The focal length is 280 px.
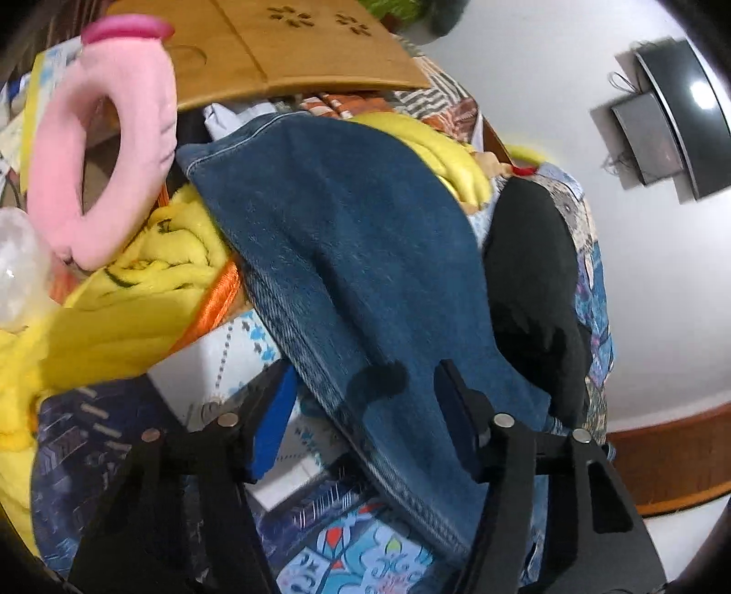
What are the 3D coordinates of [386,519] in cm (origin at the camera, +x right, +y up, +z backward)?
(1.4, -15.5, -14.9)

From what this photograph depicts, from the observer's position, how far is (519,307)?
216 millimetres

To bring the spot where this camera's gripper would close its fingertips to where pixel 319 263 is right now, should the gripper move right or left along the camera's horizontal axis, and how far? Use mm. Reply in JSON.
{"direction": "left", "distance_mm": 21}

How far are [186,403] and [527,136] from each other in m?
1.483

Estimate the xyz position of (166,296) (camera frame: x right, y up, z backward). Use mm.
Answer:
(-89, -1, -102)

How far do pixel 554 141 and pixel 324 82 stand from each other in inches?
48.75

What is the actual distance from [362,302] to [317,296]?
0.021 m

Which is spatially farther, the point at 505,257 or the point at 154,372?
the point at 505,257

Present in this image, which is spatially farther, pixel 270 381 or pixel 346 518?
pixel 346 518

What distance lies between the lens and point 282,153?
0.143 metres

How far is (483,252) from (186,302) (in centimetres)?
25.6

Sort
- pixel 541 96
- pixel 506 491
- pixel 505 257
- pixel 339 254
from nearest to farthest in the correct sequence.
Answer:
pixel 506 491 → pixel 339 254 → pixel 505 257 → pixel 541 96

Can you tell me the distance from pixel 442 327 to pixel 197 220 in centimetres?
14.9

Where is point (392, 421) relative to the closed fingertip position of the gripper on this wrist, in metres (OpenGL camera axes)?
(0.014, -0.030, -0.003)

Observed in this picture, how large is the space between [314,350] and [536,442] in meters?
0.094

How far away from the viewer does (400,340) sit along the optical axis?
0.141 metres

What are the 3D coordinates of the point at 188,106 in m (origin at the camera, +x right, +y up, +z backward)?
(-0.161, 0.171, -0.172)

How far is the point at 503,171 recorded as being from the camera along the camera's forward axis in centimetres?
43.6

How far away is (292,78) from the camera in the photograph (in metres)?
0.234

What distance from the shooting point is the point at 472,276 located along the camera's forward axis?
0.599 feet

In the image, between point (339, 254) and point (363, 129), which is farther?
point (363, 129)

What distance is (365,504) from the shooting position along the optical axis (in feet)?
0.480

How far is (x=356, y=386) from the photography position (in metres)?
0.128

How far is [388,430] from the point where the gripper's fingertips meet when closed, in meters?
0.036

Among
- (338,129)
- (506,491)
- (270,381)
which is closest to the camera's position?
(506,491)

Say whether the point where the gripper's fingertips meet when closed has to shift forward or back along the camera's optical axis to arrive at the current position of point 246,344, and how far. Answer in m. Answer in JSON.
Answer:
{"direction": "back", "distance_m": 0.028}

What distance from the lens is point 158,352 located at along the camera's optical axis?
0.308 ft
